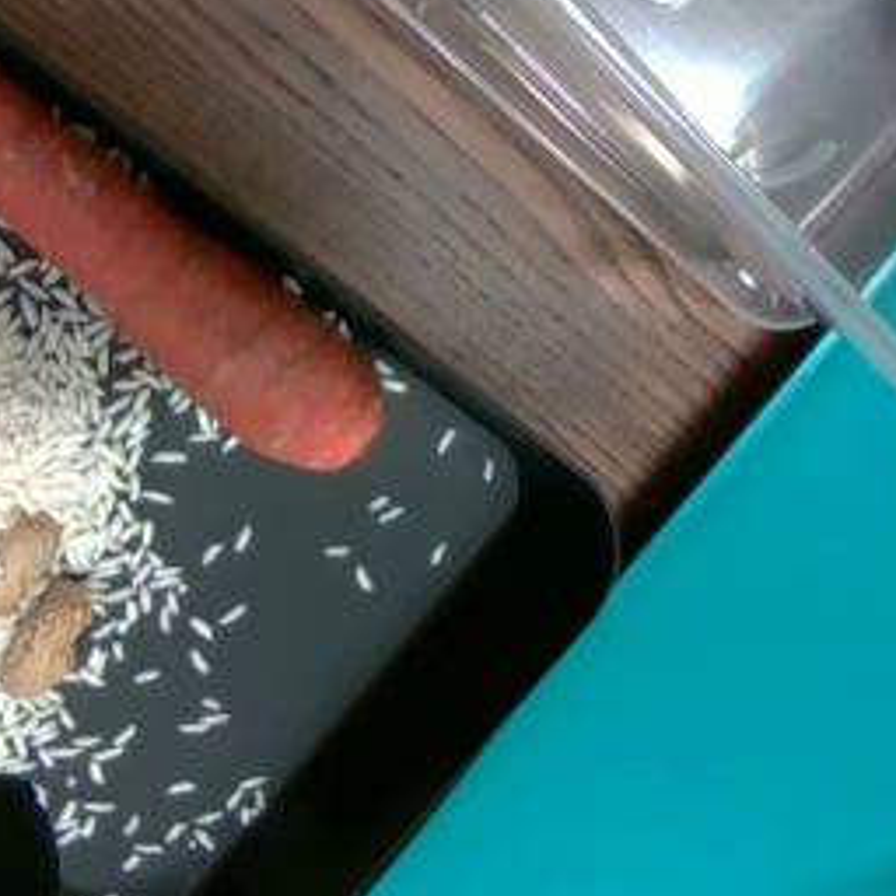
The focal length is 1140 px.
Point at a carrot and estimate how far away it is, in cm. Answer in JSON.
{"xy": [201, 309], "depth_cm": 21.1}
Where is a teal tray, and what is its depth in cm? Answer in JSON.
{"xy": [761, 855], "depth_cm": 34.0}
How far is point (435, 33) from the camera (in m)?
0.232
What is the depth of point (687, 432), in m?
0.285
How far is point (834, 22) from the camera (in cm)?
25.7
